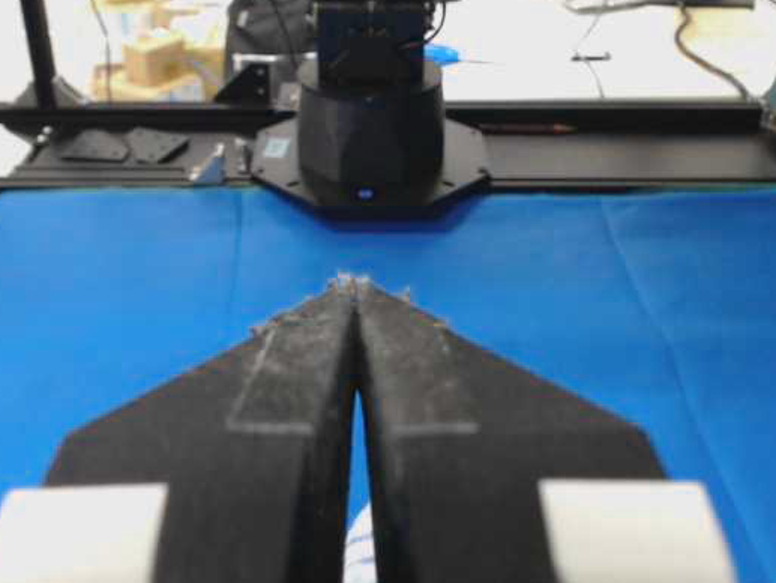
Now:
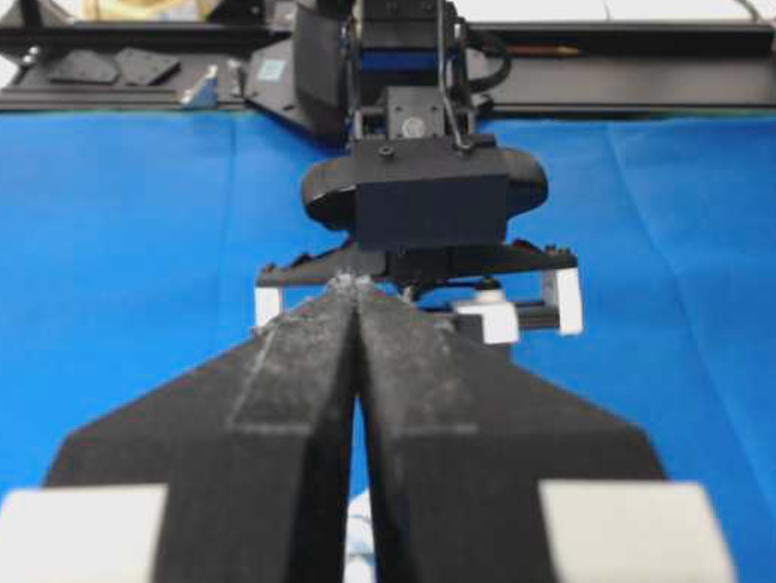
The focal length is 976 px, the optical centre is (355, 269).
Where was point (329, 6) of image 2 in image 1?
[331, 86]
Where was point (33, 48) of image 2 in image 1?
[46, 128]
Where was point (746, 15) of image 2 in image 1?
[735, 93]
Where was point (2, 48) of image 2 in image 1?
[16, 128]
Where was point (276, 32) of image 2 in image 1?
[281, 111]
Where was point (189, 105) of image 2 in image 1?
[197, 182]
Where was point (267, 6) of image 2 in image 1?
[273, 87]
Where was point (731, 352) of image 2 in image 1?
[725, 417]
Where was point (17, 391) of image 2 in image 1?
[27, 458]
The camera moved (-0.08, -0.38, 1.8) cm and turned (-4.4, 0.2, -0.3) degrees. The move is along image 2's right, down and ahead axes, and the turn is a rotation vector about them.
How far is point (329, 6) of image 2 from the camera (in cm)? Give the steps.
Match in image 1: (331, 86)
Lens distortion: small
Corrected for the turn = (331, 86) rotated by (4.4, -0.2, 0.3) degrees = (328, 7)
Disparity in x = 328 - 329 = -1 px, too small to triangulate
Depth: about 72.0 cm
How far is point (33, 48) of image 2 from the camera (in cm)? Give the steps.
Match in image 1: (46, 128)
Lens distortion: small
Corrected for the turn = (46, 128) rotated by (4.4, -0.2, 0.3) degrees = (39, 49)
Disparity in x = 39 - 33 = 6 px, too small to triangulate
Depth: about 87.8 cm
